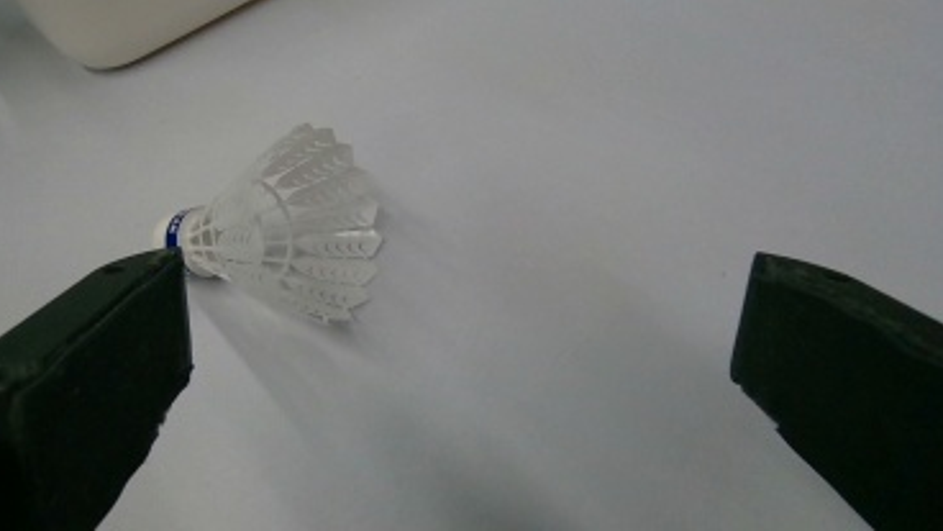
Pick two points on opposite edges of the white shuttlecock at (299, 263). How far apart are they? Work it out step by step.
True span ≈ 5.3 cm
Edge pixels: (241, 178), (339, 320)
Span in pixels = √((339 − 241)² + (320 − 178)²) = 173 px
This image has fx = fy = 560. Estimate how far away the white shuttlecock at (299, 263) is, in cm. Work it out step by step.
Depth = focal length × true span ÷ span in pixels = 560 × 5.3 ÷ 173 = 17.2 cm
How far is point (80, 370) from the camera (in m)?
0.06
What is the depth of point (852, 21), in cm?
24.2
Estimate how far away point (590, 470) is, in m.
0.14
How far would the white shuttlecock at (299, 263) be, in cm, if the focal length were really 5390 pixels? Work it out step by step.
Depth = focal length × true span ÷ span in pixels = 5390 × 5.3 ÷ 173 = 165.1 cm
